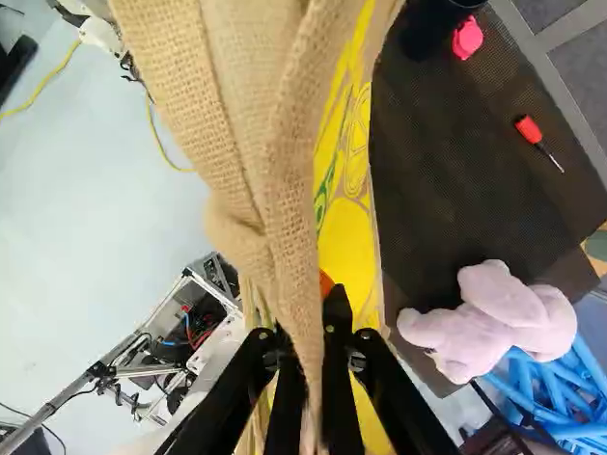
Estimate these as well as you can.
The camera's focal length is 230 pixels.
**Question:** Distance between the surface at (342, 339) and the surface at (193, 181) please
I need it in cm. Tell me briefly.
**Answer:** Approximately 123.2cm.

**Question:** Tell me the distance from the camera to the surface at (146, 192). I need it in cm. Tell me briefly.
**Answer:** That's 119.5cm.

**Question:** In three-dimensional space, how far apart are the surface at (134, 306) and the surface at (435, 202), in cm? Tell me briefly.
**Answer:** Roughly 155.5cm in a straight line.

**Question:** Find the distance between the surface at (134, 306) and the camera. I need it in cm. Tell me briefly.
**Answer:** That's 129.8cm.

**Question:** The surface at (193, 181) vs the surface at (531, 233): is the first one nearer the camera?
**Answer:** No.

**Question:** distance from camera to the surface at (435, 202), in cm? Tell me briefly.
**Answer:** Somewhere near 50.4cm.

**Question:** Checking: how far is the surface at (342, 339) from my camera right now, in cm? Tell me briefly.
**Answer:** It's 12.1cm away.

